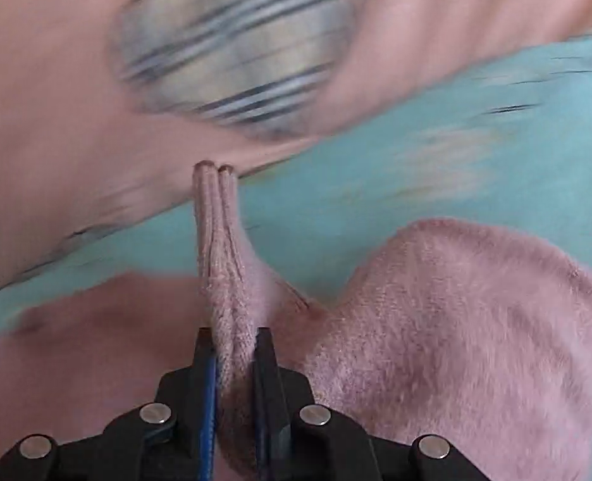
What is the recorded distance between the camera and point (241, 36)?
0.277 metres

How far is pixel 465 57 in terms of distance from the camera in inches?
11.42

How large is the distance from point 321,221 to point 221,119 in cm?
13.3

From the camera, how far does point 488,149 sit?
239mm

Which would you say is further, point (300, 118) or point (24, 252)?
point (24, 252)

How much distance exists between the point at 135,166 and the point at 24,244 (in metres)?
0.196

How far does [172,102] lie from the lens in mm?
305

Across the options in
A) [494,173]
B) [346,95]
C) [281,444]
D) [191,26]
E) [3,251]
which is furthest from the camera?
[3,251]

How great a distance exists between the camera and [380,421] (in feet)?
0.362

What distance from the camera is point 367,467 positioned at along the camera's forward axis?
0.202ft

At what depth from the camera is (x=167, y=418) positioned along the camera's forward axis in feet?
0.235

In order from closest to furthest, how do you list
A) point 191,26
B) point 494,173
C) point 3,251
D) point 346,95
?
point 494,173 < point 191,26 < point 346,95 < point 3,251

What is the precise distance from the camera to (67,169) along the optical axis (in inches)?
12.84

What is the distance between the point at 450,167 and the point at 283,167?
0.444ft

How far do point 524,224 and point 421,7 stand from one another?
19.5 centimetres

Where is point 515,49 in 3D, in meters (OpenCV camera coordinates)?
(0.198, -0.160, 0.269)

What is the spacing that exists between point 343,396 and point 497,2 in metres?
0.331

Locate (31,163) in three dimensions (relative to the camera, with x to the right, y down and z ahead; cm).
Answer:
(-25.5, -7.7, 31.2)

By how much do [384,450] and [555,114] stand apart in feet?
0.865

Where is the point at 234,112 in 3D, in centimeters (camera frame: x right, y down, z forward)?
(-5.1, -11.0, 32.2)

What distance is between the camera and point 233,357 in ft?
0.349

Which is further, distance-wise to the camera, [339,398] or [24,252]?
[24,252]
